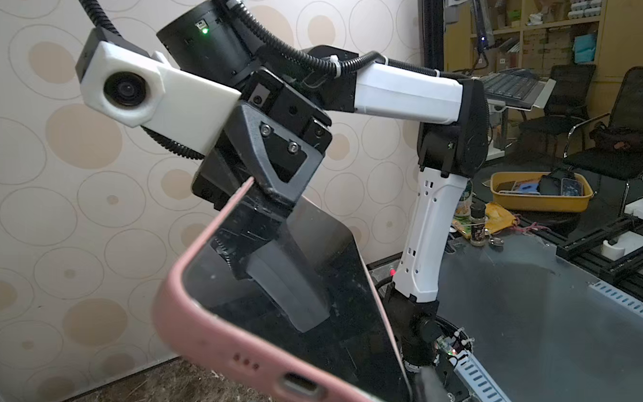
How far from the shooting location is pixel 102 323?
731mm

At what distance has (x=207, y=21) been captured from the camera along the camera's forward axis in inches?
10.61

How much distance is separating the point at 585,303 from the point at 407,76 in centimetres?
59.2

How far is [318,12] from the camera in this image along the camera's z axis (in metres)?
0.648

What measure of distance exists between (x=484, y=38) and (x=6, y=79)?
2.551 ft

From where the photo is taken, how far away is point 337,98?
1.072 feet

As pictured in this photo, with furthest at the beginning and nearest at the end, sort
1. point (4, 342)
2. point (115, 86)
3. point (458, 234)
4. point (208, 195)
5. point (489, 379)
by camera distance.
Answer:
point (458, 234)
point (4, 342)
point (489, 379)
point (208, 195)
point (115, 86)

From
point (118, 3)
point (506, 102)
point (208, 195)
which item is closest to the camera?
point (208, 195)

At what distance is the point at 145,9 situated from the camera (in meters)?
0.585

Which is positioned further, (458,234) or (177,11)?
(458,234)

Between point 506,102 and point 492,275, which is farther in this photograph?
point 492,275

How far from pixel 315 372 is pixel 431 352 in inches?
20.89

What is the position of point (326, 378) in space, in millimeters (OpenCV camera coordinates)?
(2, 38, 73)

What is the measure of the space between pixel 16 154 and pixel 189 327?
71.8cm

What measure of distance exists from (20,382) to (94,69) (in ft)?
2.669

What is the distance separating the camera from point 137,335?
75.7 centimetres

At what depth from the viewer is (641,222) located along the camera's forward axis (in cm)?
76.2

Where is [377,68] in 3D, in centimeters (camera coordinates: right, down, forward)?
(6.4, -13.7, 35.1)

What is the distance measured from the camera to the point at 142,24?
1.938 feet

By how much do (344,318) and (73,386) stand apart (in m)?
0.896

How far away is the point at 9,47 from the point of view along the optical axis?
1.848ft

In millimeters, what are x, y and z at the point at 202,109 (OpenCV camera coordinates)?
(-75, -56, 224)

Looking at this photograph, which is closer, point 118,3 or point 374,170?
point 118,3
